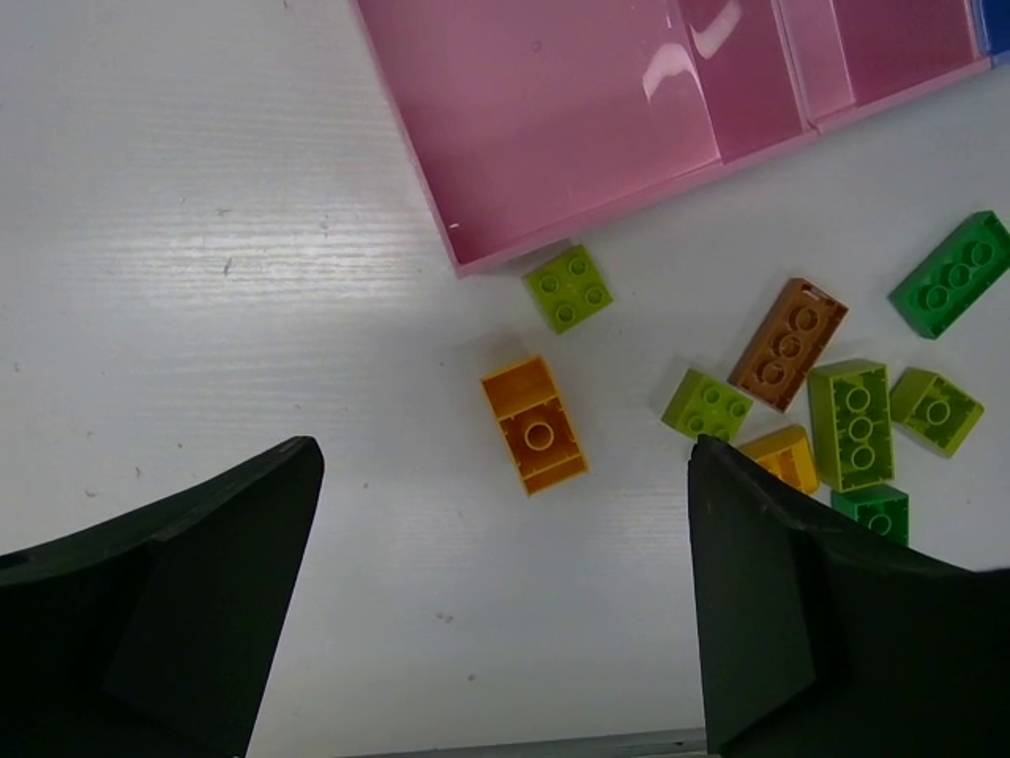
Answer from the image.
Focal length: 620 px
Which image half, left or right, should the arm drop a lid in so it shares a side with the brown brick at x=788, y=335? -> right
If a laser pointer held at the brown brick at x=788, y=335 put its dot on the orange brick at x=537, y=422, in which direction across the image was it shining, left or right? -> left
